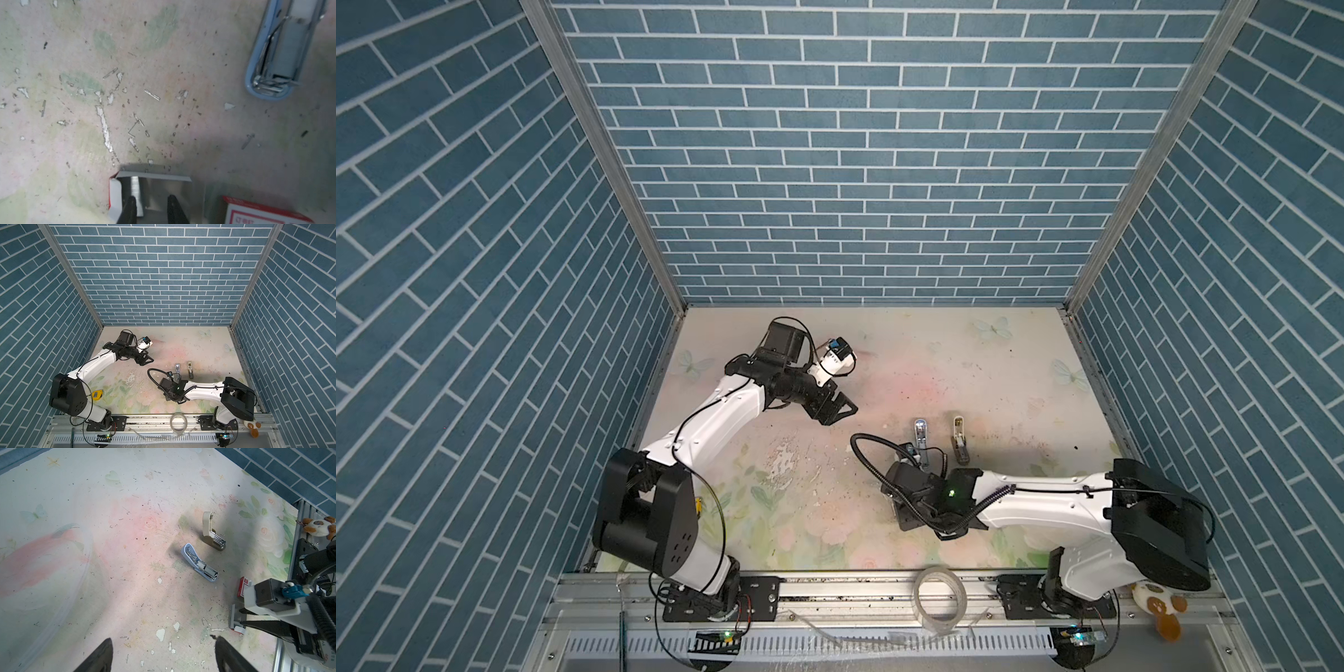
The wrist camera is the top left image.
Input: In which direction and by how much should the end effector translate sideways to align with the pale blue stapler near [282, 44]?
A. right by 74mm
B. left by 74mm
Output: A.
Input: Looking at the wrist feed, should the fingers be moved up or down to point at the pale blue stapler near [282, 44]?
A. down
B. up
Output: B.
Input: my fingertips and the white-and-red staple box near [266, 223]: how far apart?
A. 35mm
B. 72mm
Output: B.
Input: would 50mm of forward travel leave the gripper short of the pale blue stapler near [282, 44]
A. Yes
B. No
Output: B.
